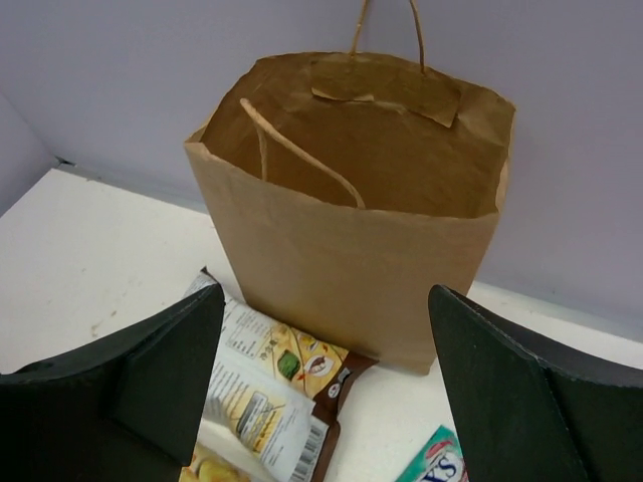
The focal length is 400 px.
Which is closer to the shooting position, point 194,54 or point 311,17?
point 311,17

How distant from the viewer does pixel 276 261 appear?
373 mm

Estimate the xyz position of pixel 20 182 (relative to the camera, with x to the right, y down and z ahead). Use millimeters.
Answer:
(-578, -122, 730)

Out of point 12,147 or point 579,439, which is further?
point 12,147

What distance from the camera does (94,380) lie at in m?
0.07

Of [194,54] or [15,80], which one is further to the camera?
[15,80]

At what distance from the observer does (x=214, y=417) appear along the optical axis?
44.2 centimetres

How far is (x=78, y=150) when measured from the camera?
0.71 m

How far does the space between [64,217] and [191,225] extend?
22.8 cm

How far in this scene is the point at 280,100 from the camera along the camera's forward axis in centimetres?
40.9

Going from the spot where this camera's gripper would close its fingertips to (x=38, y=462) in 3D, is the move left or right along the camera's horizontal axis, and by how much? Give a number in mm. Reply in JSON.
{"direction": "left", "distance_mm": 42}

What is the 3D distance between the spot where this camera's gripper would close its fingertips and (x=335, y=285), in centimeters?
21.6

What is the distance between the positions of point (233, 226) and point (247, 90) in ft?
0.42

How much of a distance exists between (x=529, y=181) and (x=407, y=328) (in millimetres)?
203

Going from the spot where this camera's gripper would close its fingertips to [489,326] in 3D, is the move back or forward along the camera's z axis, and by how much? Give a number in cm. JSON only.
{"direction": "back", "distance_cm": 5.1}

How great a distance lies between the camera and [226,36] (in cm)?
41.0

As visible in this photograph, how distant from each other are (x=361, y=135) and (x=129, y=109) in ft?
1.17

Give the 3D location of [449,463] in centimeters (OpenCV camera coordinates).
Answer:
(12.7, 22.9, 41.5)

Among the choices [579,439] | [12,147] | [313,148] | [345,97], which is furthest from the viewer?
[12,147]

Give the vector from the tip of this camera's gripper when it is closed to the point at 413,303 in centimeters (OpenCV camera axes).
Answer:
(7.5, 3.2, 20.0)

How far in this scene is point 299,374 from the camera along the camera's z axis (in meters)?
0.43

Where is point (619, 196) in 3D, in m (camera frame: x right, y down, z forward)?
(0.289, -0.051, 0.389)

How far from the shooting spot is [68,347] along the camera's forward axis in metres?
0.54

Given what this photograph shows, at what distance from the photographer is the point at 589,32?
0.29m

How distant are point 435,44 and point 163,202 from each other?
1.691 ft

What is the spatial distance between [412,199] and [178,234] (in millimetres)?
380

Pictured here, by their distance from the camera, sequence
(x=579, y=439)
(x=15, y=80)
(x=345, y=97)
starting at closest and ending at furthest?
(x=579, y=439)
(x=345, y=97)
(x=15, y=80)
